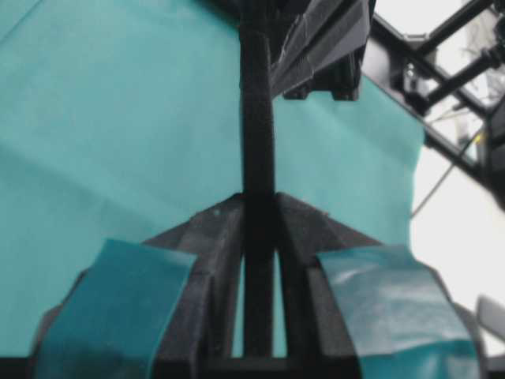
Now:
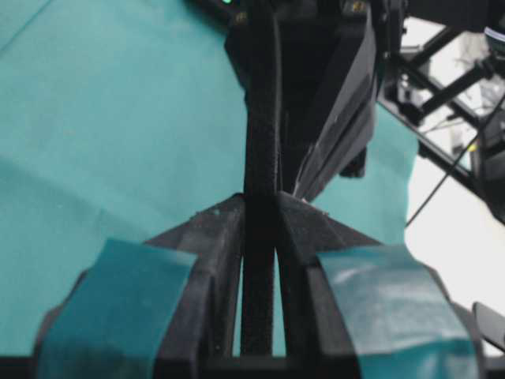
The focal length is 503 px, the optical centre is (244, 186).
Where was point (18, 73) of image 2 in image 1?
[19, 59]
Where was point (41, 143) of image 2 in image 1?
[42, 130]
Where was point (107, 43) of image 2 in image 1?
[110, 29]
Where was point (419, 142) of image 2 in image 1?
[425, 132]
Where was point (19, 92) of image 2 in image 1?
[20, 79]
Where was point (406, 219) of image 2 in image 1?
[411, 211]
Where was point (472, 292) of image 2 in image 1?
[475, 286]
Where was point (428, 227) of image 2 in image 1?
[432, 218]
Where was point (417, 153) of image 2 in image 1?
[423, 143]
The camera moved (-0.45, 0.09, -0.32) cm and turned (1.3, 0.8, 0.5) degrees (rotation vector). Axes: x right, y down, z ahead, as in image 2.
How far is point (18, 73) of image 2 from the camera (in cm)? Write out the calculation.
Same point in image 1: (19, 59)
Lens distortion: small
With the camera's turn undone = (19, 59) rotated by (-1.3, -0.8, -0.5) degrees = (11, 72)
Parallax in x = 11 − 18 = -7 px, too small to triangulate
Depth ≈ 42.3 cm
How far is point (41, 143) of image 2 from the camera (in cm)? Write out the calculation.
Same point in image 1: (42, 130)
Lens distortion: small
With the camera's turn undone = (42, 130) rotated by (-1.3, -0.8, -0.5) degrees = (34, 143)
Parallax in x = 34 − 41 = -7 px, too small to triangulate
Depth ≈ 40.3 cm
